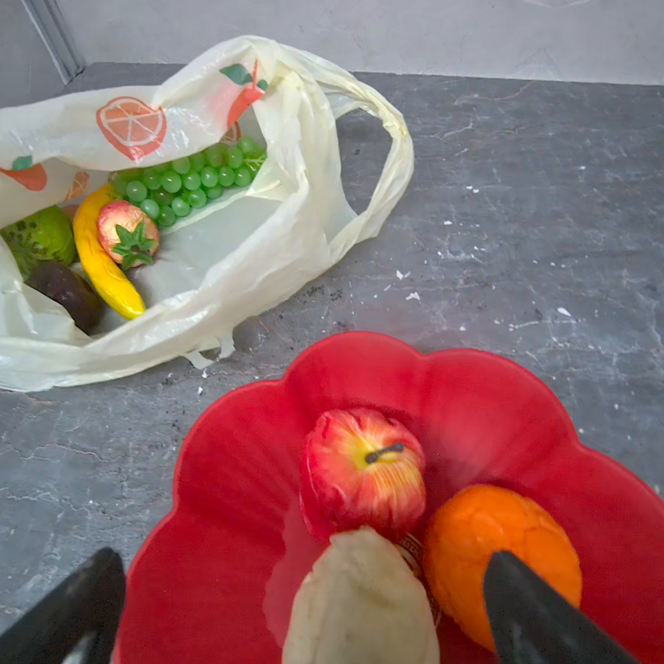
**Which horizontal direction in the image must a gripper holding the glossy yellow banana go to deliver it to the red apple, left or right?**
right

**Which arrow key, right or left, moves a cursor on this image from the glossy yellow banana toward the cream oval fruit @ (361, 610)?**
right

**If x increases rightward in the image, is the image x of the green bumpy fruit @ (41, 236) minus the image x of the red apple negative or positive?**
negative

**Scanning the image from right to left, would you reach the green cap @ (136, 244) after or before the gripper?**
after

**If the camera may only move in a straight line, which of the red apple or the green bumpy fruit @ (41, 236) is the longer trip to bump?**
the green bumpy fruit

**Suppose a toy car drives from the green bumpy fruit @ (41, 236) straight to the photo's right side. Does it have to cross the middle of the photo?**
yes

